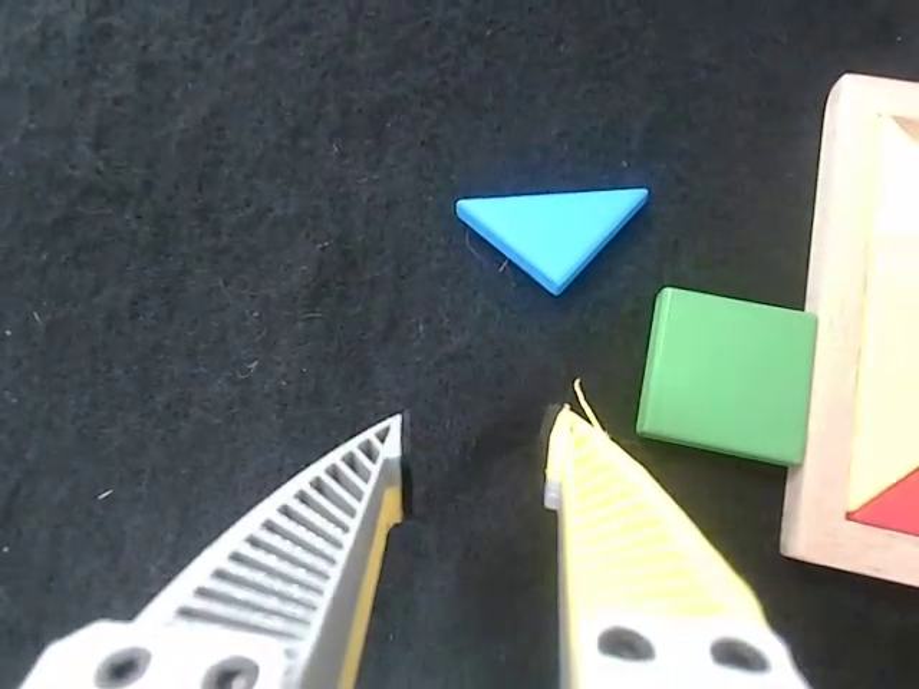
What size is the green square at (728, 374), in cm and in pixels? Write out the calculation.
Physical span ~ 3.5 cm
Opposite edges: (715, 452), (742, 300)
Span in the image = sqrt((742 - 715)**2 + (452 - 300)**2) = 154 px
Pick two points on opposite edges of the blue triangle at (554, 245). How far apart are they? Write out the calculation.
Physical span ~ 2.6 cm
Opposite edges: (551, 192), (558, 294)
Span in the image = sqrt((558 - 551)**2 + (294 - 192)**2) = 102 px
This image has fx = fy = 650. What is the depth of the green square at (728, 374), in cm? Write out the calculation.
Distance = focal length * physical span / span in the image = 650 * 3.5 / 154 = 14.8 cm
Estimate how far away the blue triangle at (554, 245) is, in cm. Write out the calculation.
Distance = focal length * physical span / span in the image = 650 * 2.6 / 102 = 16.6 cm
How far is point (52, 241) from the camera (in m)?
0.182
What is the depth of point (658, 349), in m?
0.150
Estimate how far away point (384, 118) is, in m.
0.182
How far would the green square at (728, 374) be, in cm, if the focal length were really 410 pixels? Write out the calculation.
Distance = focal length * physical span / span in the image = 410 * 3.5 / 154 = 9.3 cm
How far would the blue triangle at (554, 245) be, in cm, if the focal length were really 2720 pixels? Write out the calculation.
Distance = focal length * physical span / span in the image = 2720 * 2.6 / 102 = 69.3 cm
